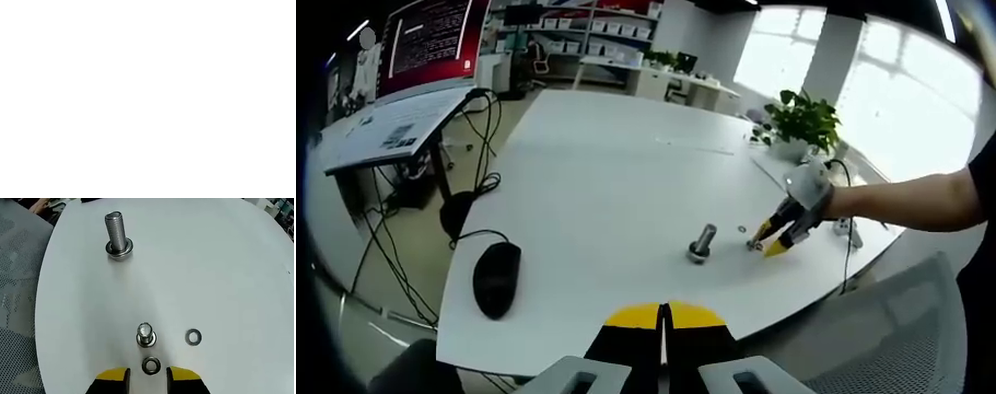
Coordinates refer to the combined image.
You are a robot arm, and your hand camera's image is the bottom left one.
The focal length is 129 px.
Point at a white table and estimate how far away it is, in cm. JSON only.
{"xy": [232, 257], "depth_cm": 17.0}
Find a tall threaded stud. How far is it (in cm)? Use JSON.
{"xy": [116, 234], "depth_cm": 12.7}
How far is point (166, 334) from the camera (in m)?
0.135
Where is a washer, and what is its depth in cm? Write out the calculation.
Pixel: (150, 365)
Edge pixels: (141, 366), (161, 366)
Size in the image = 161 - 141 = 20 px
True size ≈ 2.0 cm
Distance from the camera = focal length * true size / size in the image = 129 * 2.0 / 20 = 12.9 cm
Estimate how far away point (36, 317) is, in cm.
14.4
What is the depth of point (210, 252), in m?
0.171
